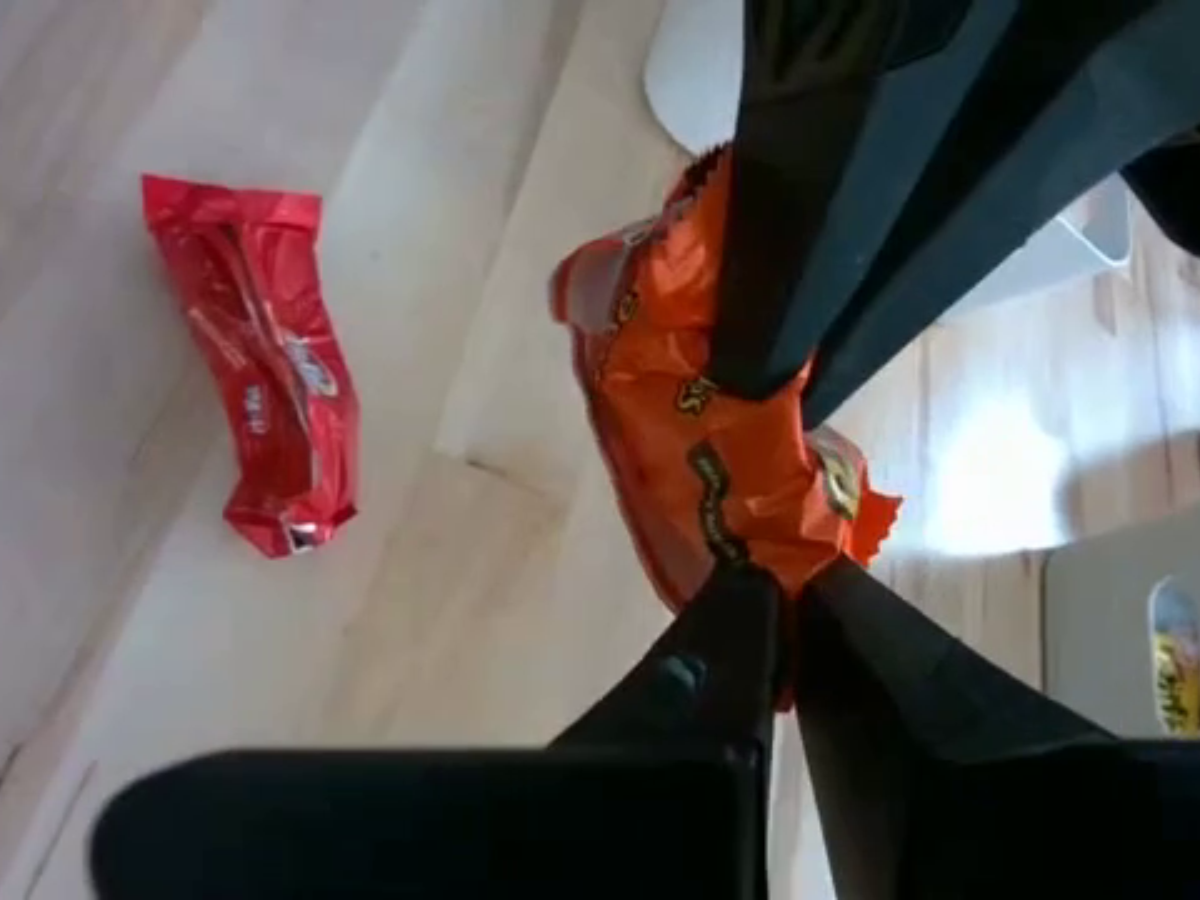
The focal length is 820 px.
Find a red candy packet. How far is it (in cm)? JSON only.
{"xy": [236, 236], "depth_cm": 18.5}
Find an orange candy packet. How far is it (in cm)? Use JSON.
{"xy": [741, 488], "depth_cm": 9.8}
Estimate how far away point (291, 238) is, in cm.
19.4
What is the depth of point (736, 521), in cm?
9.9
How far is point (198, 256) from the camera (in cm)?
18.1
